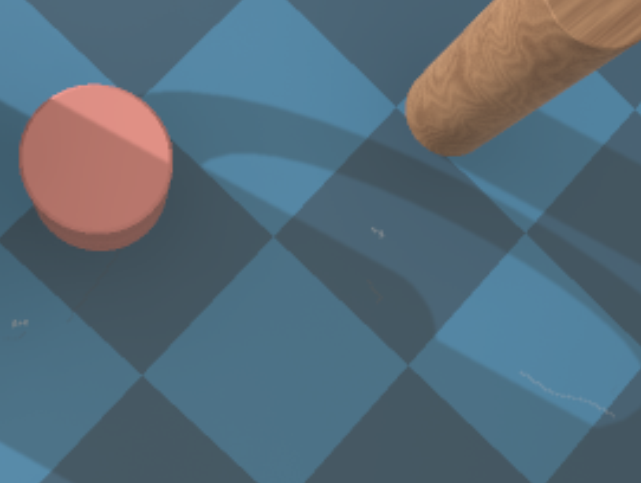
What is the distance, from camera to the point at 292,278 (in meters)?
0.254

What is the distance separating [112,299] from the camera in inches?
9.67

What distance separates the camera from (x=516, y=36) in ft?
0.638

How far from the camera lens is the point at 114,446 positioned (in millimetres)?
241

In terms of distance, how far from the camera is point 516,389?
261 mm

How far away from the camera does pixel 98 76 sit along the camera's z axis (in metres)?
0.252

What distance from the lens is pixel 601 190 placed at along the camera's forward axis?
0.273m

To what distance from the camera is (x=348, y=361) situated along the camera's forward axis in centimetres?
25.4
